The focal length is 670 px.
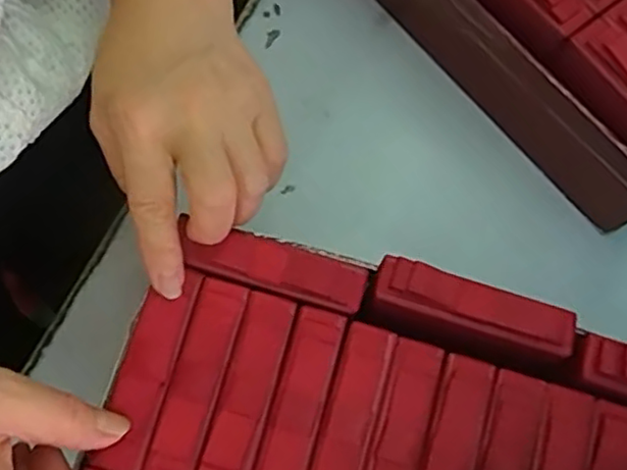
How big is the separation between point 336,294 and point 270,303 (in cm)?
3.0

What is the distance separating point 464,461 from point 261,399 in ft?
0.29

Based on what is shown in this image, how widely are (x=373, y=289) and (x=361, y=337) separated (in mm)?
23

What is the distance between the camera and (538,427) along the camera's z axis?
281 millimetres

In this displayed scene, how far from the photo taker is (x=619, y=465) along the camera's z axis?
0.913 feet

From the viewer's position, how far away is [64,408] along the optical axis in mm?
252

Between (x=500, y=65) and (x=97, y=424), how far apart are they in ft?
0.94

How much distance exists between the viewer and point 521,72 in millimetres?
378

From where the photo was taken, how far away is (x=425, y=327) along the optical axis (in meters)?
0.29

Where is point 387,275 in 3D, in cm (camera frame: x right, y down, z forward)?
(3.3, 1.8, 30.0)

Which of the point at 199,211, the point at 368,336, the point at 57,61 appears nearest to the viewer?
the point at 199,211

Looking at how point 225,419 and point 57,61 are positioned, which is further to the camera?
point 57,61

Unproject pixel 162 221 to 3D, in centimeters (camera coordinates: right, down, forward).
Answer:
(-6.3, -0.5, 27.9)

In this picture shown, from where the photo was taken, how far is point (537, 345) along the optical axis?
0.963ft

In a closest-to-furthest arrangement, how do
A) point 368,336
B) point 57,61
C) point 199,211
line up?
point 199,211 < point 368,336 < point 57,61

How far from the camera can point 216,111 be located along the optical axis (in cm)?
27.2

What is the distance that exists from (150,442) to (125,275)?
146 millimetres

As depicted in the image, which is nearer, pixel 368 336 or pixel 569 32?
pixel 368 336

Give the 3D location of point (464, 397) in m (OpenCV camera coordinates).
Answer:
(0.064, 0.069, 0.284)

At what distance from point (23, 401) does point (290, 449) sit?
10.6 centimetres

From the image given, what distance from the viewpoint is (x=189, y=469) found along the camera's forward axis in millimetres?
271

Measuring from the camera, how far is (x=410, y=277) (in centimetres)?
29.8
